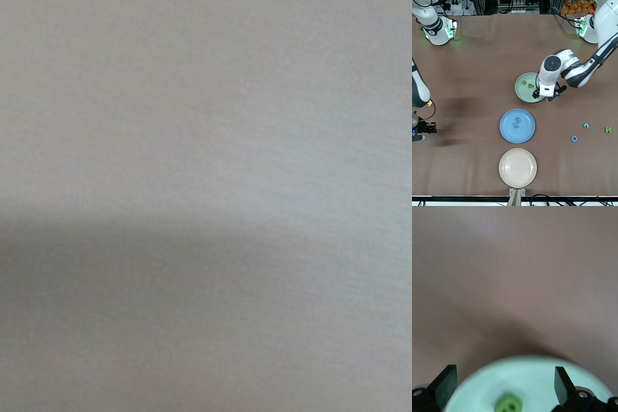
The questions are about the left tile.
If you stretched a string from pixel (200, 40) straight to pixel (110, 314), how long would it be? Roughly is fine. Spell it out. seven centimetres
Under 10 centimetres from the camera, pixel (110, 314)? no
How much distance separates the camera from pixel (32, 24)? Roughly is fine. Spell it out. twenty-one centimetres
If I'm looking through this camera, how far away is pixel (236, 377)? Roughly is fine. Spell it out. twenty centimetres
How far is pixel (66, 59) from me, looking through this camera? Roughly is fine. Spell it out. twenty-one centimetres
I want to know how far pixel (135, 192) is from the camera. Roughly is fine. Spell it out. twenty-one centimetres
